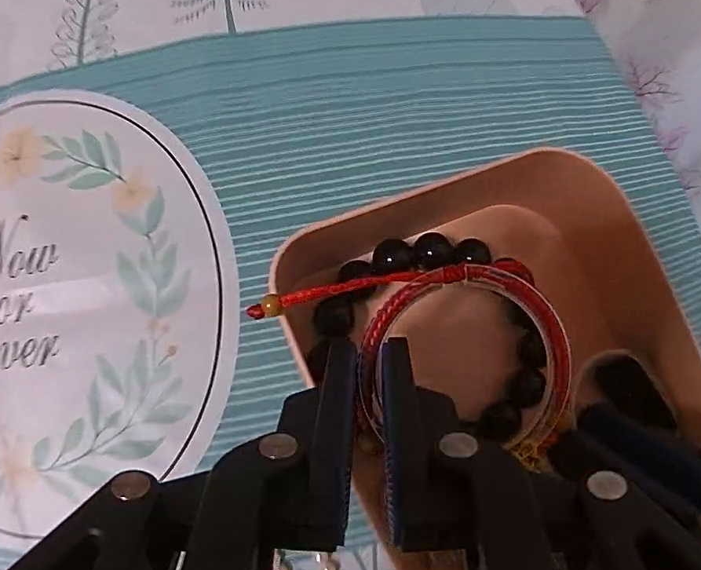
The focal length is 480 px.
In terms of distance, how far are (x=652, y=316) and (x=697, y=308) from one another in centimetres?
7.0

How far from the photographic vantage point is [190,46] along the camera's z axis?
0.205 m

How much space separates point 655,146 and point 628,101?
31mm

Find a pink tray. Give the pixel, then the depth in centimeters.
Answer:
(643, 261), 15.7 centimeters

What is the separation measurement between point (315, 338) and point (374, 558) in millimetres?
87

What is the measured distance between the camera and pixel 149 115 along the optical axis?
0.636ft

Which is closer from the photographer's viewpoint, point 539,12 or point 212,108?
point 212,108

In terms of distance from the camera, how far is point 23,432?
0.154 m

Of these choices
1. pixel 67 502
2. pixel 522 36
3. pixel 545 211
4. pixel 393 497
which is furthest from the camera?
pixel 522 36

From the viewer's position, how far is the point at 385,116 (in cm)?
20.7

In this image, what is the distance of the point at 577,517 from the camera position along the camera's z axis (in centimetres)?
6.5

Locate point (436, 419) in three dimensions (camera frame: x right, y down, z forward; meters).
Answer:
(0.017, 0.027, 0.093)

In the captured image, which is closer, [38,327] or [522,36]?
[38,327]

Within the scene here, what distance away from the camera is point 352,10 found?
0.728 ft

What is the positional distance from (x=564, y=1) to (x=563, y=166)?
0.167 m

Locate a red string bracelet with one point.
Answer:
[549,331]

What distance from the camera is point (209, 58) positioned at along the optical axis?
0.205 m

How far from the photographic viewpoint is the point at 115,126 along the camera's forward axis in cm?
19.1

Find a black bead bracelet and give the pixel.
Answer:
(423,249)

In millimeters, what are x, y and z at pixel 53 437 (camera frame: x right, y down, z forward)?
(-115, 63, 156)
